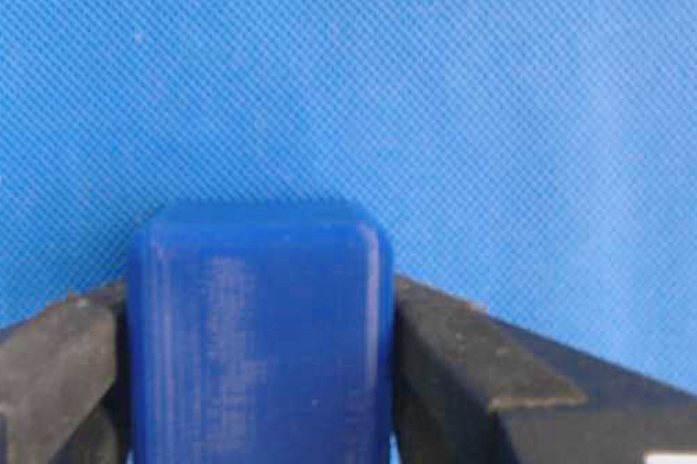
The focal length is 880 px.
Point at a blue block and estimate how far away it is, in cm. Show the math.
Position in the image: (262, 302)
Edges: (132, 346), (390, 346)
Apparent span = 390 - 132 = 258 px
True span ≈ 3.6 cm
Distance = focal length · true span / apparent span = 880 · 3.6 / 258 = 12.3 cm
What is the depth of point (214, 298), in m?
0.122
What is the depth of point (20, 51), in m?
0.158
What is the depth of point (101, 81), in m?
0.160
